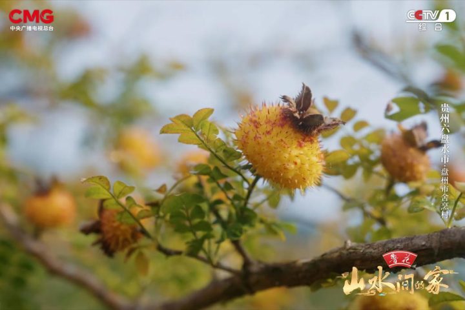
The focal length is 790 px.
Input: the depth at the fruit calyx near x=308, y=113? Tell me briefly.
Output: 30.9 cm.
Input: I need to know if the spot at pixel x=183, y=202 is closer than 46 cm to the camera. True or false?
Output: True
Input: For this image, determine the depth of the thin twig near x=221, y=158. Answer in a sentence.
Output: It's roughly 31.5 cm from the lens.
